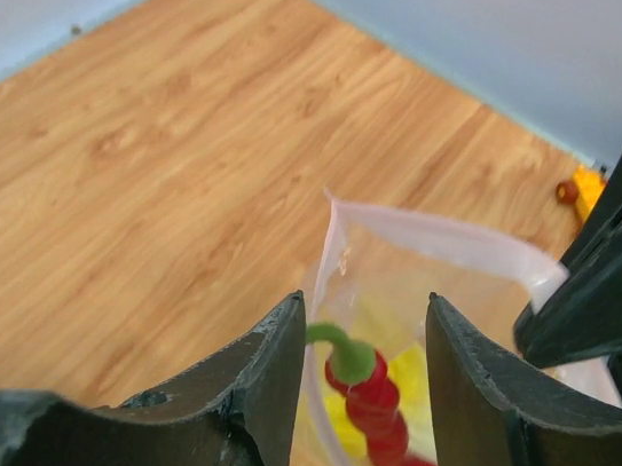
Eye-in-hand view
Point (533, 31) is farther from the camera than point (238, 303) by 13.4 cm.
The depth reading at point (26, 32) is 62.4 cm.
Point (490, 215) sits 55.4 cm from the camera.
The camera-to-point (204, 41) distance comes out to 66.5 cm.
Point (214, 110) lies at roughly 60.6 cm from the camera.
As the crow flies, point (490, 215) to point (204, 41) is 42.7 cm.
